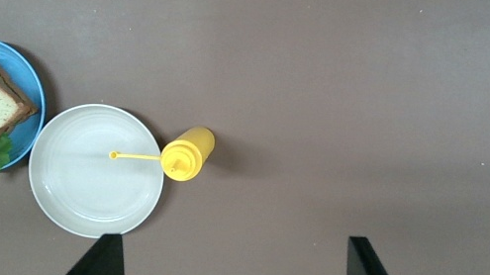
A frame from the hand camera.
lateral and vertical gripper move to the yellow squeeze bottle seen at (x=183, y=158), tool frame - Left 8 centimetres and down 3 centimetres
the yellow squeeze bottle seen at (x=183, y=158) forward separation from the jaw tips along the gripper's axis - 27 centimetres
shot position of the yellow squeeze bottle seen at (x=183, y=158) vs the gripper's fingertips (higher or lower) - Higher
